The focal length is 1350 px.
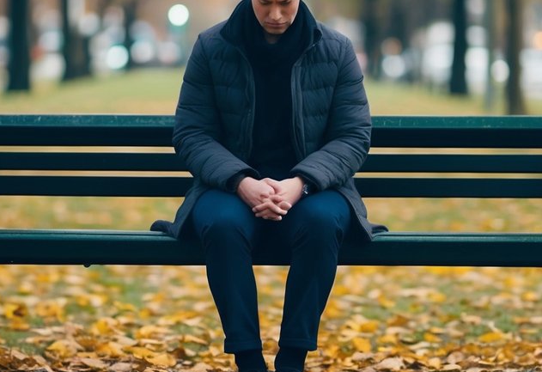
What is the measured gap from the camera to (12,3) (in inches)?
1248

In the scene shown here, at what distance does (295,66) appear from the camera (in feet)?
15.0

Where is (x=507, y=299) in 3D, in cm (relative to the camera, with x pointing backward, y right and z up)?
(-723, 126, -61)

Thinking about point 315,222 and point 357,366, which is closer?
point 315,222

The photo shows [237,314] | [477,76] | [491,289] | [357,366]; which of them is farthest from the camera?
[477,76]

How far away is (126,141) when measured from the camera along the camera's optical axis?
5.03m

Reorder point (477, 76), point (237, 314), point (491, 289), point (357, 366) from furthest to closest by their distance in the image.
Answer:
1. point (477, 76)
2. point (491, 289)
3. point (357, 366)
4. point (237, 314)

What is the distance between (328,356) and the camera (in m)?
5.59

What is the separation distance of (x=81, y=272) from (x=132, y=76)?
161ft

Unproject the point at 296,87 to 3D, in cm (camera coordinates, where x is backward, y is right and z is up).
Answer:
(-460, 9, 34)

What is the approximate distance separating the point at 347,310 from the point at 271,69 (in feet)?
8.25

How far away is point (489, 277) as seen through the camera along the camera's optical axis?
8103 mm

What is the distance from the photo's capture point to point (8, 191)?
4.99 meters

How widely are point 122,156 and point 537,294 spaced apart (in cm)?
321

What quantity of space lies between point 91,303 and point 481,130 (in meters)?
2.84

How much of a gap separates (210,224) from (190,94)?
52 centimetres

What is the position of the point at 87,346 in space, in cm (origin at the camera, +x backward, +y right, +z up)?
(-570, -77, -67)

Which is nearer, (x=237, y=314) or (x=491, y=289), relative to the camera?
(x=237, y=314)

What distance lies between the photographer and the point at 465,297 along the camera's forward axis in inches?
287

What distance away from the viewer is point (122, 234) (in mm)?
4642

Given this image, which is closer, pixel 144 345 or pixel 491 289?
pixel 144 345

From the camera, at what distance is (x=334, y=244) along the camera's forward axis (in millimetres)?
4442

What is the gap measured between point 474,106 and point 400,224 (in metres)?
18.1
